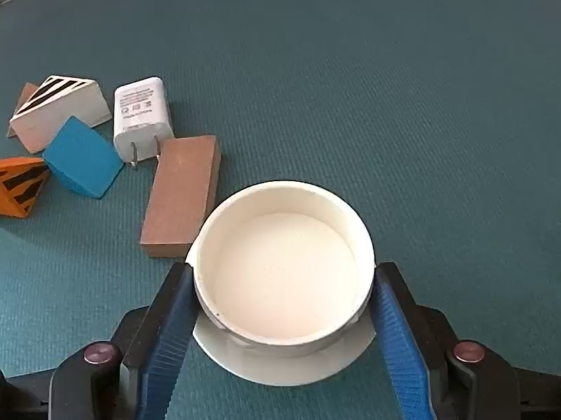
Q1. Which is nearest the camera out of the white adapter near 143,125 and the white round cup near 283,260?
A1. The white round cup

Q2. i wonder if the white round cup near 283,260 is wider than 10 centimeters
A2. No

